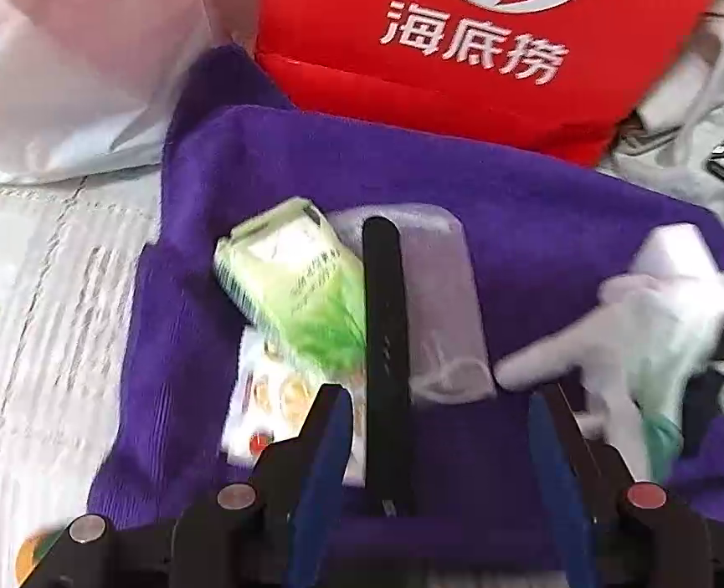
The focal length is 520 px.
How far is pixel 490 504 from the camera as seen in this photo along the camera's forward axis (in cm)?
20.9

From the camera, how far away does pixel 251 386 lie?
0.699ft

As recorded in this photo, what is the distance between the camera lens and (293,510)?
0.256 feet

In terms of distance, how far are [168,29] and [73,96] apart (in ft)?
0.19

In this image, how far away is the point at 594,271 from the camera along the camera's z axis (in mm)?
289

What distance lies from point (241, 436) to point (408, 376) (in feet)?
0.24

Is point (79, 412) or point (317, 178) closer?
point (79, 412)

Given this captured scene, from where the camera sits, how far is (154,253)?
0.20 meters

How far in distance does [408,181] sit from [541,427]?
19.3cm

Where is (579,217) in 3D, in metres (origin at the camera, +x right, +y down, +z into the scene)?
(0.135, -0.047, 0.298)

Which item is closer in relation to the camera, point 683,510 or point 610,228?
point 683,510

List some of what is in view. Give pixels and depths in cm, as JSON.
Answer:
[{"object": "green tissue pack", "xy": [290, 275], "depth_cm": 21.3}, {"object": "purple fleece towel", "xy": [449, 180], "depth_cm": 27.8}]

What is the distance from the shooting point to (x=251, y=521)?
7.6 cm

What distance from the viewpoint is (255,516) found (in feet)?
0.25

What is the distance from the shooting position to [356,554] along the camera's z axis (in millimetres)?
159

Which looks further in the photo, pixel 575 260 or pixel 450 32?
pixel 575 260

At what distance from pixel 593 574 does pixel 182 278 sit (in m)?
0.18

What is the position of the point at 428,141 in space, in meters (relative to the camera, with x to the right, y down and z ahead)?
(0.035, -0.083, 0.271)
